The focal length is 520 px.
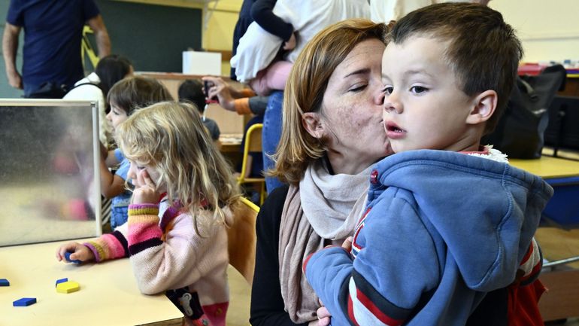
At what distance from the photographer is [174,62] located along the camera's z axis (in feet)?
22.9

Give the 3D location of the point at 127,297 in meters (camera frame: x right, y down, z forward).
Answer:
(-0.38, 0.32, 1.24)

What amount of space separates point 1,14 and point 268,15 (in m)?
4.89

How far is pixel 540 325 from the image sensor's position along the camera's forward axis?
2.99 ft

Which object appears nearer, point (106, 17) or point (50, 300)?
point (50, 300)

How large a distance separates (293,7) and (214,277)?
1.25m

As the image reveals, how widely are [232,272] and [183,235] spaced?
1.89 metres

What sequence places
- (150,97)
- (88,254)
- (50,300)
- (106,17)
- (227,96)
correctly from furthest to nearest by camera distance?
(106,17)
(227,96)
(150,97)
(88,254)
(50,300)

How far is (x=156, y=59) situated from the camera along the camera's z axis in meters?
6.86

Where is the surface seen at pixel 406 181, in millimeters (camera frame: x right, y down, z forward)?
(154, 24, 692)

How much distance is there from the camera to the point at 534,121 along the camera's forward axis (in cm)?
243

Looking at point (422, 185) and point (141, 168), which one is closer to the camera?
point (422, 185)

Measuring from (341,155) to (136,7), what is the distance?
243 inches

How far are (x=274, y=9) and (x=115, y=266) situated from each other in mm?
1325

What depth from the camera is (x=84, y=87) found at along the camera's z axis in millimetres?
2924

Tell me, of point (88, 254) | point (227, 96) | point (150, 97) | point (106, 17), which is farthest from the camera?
point (106, 17)

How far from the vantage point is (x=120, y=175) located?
228 cm

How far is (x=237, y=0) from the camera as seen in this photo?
7445mm

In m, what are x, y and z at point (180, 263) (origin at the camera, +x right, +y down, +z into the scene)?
(-0.30, 0.28, 1.46)

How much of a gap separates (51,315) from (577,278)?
8.17ft

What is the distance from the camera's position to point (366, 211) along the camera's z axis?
82cm

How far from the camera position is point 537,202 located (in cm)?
76
